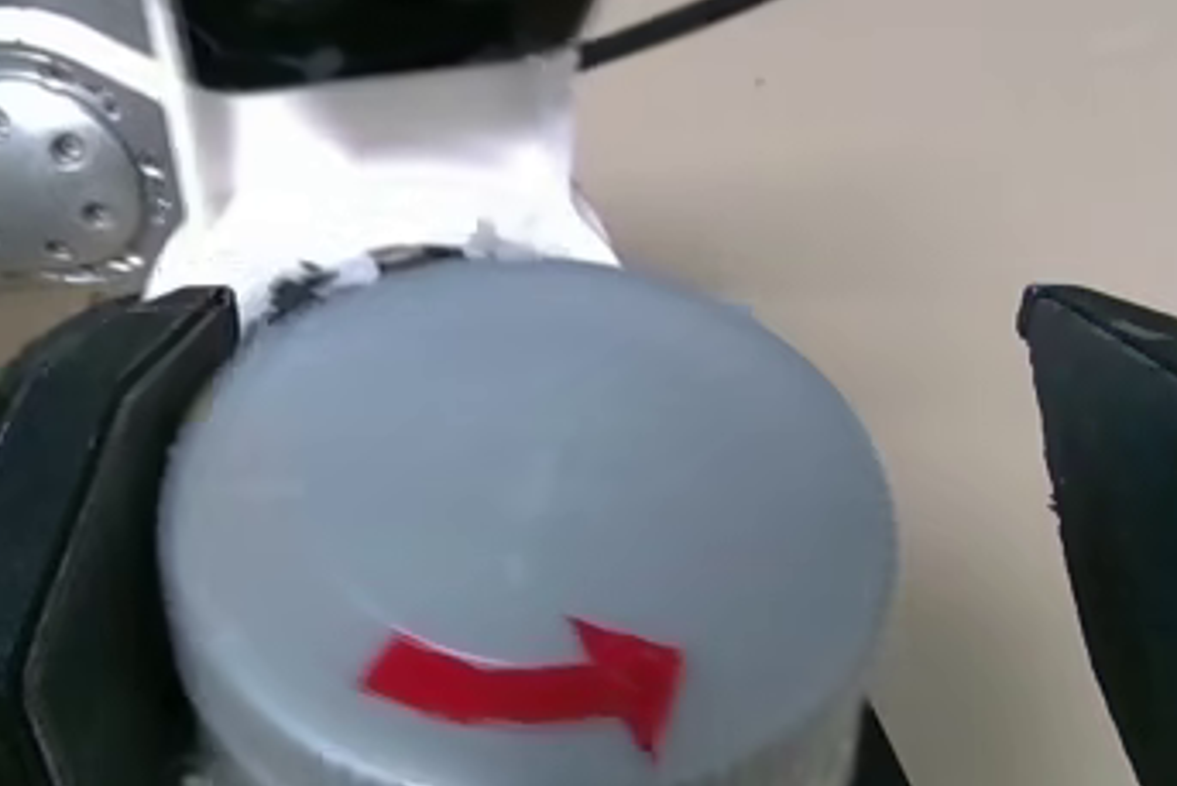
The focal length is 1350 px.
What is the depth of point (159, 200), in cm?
21.3
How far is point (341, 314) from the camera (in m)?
0.12
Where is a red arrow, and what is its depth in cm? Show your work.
Location: (516, 681)
Edge pixels: (383, 649), (678, 697)
Size in pixels = √((678 − 383)² + (697 − 649)²) = 299 px
Real size ≈ 2.0 cm
Depth = focal length × real size ÷ size in pixels = 1350 × 2.0 ÷ 299 = 9.0 cm
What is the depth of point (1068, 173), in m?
0.47
